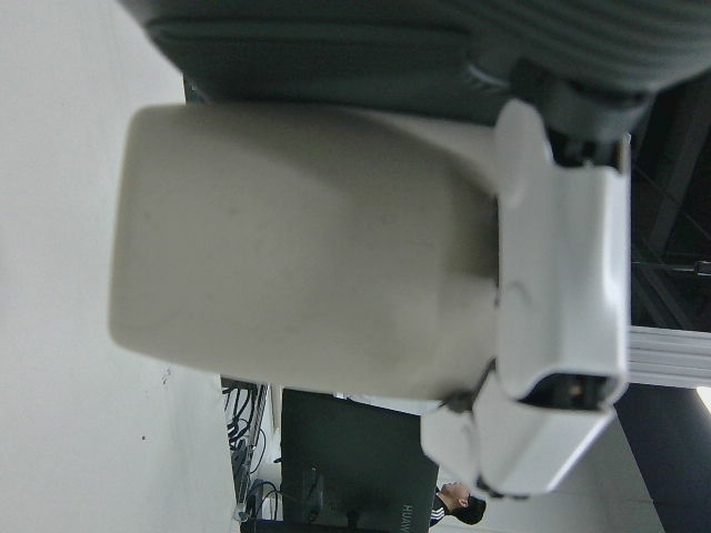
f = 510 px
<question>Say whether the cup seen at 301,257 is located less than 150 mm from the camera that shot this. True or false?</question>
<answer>true</answer>
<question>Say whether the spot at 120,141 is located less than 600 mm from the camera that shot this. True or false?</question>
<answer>true</answer>
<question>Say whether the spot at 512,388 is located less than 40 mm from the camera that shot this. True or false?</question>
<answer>false</answer>
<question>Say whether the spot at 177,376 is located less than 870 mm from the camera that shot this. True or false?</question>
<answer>true</answer>
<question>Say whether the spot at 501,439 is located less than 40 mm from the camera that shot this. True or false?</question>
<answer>false</answer>
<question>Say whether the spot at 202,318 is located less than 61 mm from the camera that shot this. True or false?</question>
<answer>false</answer>
